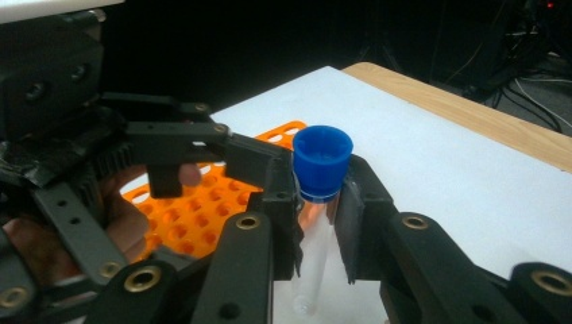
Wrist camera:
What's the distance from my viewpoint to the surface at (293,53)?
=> 1300mm
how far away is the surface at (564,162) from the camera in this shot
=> 345mm
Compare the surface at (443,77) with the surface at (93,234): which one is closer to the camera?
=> the surface at (93,234)
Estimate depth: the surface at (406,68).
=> 1483mm
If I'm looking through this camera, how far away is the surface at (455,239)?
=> 269mm
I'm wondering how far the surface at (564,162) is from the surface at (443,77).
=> 1229mm
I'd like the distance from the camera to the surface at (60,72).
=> 122mm
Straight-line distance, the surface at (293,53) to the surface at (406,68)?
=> 609mm
